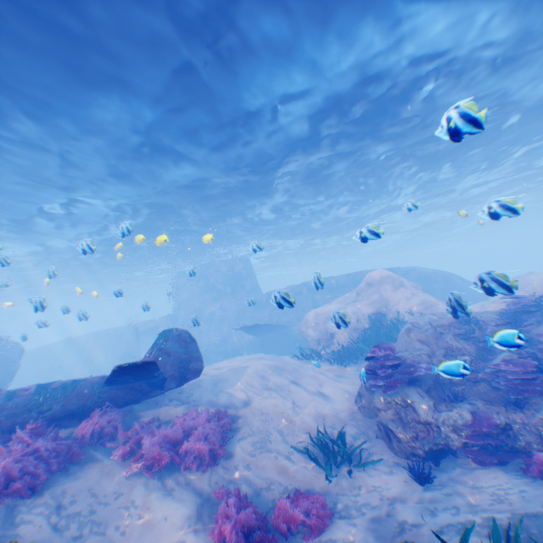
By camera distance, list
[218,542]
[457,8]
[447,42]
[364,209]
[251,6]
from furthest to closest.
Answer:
[364,209] > [447,42] > [457,8] > [251,6] > [218,542]

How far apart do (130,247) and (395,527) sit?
88.8ft

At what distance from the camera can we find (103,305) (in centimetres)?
6294

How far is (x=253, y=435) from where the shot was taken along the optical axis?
26.8ft

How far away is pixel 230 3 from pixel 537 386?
12.6m

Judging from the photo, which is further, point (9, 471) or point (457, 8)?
point (457, 8)

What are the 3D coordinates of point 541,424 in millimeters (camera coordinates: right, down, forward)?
(6295, 3567, 6324)

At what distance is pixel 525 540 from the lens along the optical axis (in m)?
3.80

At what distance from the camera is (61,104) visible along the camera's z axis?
9.61 m

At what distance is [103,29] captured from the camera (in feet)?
24.7

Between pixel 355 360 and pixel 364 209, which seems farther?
pixel 364 209

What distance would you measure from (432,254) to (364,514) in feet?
255

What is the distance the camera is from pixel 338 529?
514cm

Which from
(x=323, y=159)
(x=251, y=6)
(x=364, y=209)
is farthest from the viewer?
(x=364, y=209)

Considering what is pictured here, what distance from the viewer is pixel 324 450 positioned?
7832 mm

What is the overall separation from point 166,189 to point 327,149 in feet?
32.1

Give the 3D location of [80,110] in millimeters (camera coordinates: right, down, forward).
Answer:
(-7030, -5908, 9977)

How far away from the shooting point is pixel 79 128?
10.8 m

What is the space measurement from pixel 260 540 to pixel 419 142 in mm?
19048

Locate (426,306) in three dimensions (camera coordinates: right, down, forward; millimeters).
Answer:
(7984, 1816, 14000)

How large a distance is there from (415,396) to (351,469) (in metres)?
2.56

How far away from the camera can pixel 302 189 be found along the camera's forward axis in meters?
19.7

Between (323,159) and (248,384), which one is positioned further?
(323,159)
